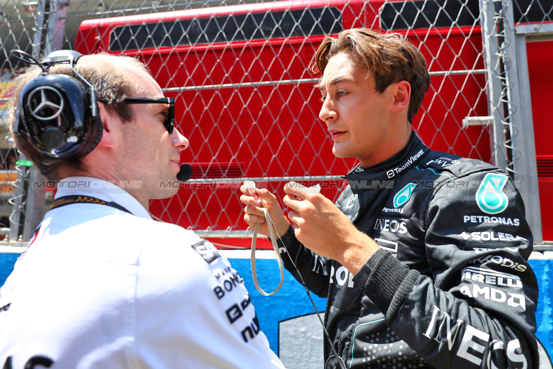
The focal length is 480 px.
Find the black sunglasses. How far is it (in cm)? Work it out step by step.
Position in the image: (156, 101)
Opposite edges: (127, 97), (174, 116)
Span in the image = √((174 - 127)² + (116 - 97)²) = 51 px
True span ≈ 7.8 cm
Distance from the camera = focal length · true span / span in the image = 480 · 7.8 / 51 = 73.4 cm
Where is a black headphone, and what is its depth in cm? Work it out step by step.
Position in the image: (58, 109)
Opposite edges: (44, 58), (73, 156)
Span in the image = √((73 - 44)² + (156 - 58)²) = 102 px
True span ≈ 12.9 cm
Distance from the camera = focal length · true span / span in the image = 480 · 12.9 / 102 = 60.7 cm
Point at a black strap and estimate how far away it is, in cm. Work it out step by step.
Position in the image: (84, 200)
Opposite edges: (54, 200), (133, 214)
Span in the image = √((133 - 54)² + (214 - 200)²) = 80 px
True span ≈ 9.6 cm
Distance from the camera = focal length · true span / span in the image = 480 · 9.6 / 80 = 57.6 cm
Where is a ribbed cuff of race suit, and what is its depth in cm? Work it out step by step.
Position in the image: (386, 282)
Opposite edges: (373, 253), (399, 311)
Span in the image = √((399 - 373)² + (311 - 253)²) = 64 px
True span ≈ 8.5 cm
Distance from the camera = focal length · true span / span in the image = 480 · 8.5 / 64 = 63.8 cm
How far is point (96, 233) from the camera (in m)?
0.53
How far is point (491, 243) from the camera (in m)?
0.65
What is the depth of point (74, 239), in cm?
52.4
